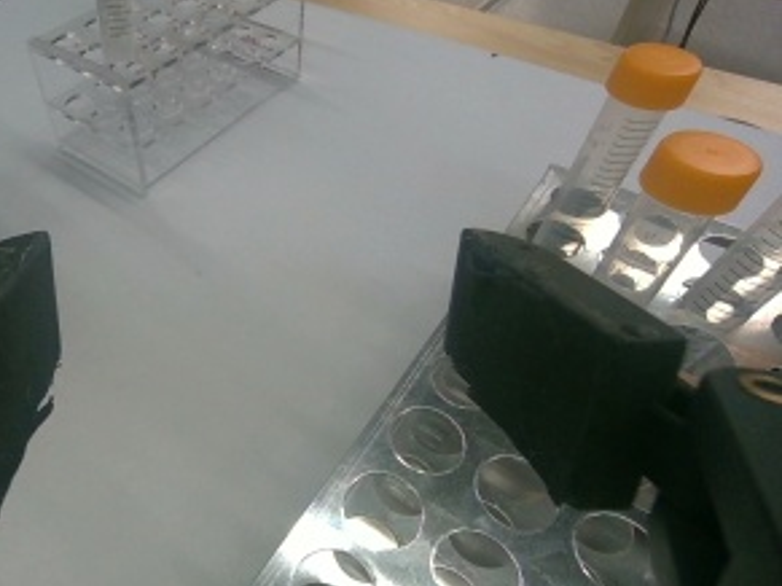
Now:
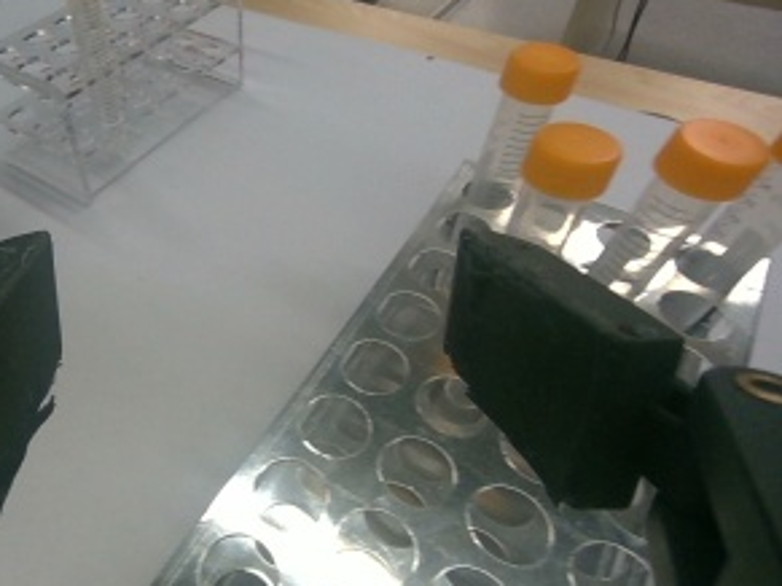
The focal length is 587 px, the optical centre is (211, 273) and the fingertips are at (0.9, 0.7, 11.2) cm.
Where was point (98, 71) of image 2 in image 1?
[159, 60]
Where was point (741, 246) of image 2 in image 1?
out of view
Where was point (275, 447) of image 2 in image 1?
[365, 459]
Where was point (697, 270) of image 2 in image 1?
out of view
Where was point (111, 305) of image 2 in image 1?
[168, 299]
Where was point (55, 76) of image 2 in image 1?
[116, 64]
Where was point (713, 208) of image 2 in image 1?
out of view
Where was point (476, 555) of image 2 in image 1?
[586, 585]
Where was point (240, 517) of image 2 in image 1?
[331, 531]
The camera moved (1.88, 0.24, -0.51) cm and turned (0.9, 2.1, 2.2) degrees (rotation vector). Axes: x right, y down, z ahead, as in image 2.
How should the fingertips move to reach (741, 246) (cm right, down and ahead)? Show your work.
Match in image 1: out of view, so can't triangulate
Depth: about 17.9 cm
Right of the camera = (x - centre x) * depth / focal length = (741 - 211) * 17.9 / 587 = 16.2 cm
Down from the camera = (y - centre y) * depth / focal length = (246 - 273) * 17.9 / 587 = -0.8 cm
Offset = (right, down, depth) - fingertips = (16.2, -0.8, 17.9) - (0.9, 0.7, 11.2) = (15.3, -1.5, 6.7) cm
Between the fingers? no
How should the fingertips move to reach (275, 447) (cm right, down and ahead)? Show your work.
Match in image 1: (365, 459)
Lens distortion: small
With the camera's turn undone = (365, 459) rotated by (-0.9, -2.1, -2.2) degrees = (350, 462)
Disparity in x = 350 - 275 = 75 px
Pixels from centre = 350 - 211 = 139 px
Depth = (focal length * move right - pixels from centre * move ahead) / disparity = (587 * 1.88 - 139 * (-0.51)) / 75 = (1103.56 - (-70.89)) / 75 = 1174.45 / 75 = 15.7 cm
Right of the camera = (x - centre x) * depth / focal length = (275 - 211) * 15.7 / 587 = 1.7 cm
Down from the camera = (y - centre y) * depth / focal length = (447 - 273) * 15.7 / 587 = 4.7 cm
Offset = (right, down, depth) - fingertips = (1.7, 4.7, 15.7) - (0.9, 0.7, 11.2) = (0.8, 4.0, 4.5) cm
Between the fingers? no
